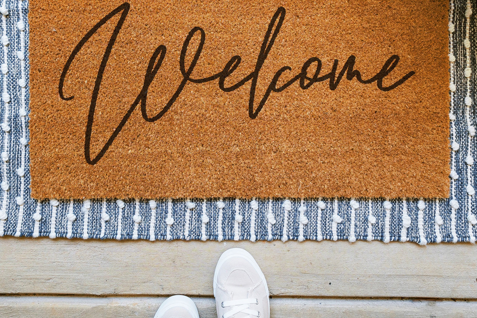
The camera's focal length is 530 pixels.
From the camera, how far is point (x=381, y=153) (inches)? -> 37.7 inches
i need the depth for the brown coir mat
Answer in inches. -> 37.4 inches
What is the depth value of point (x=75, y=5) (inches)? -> 37.4 inches
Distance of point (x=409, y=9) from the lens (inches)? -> 37.8 inches
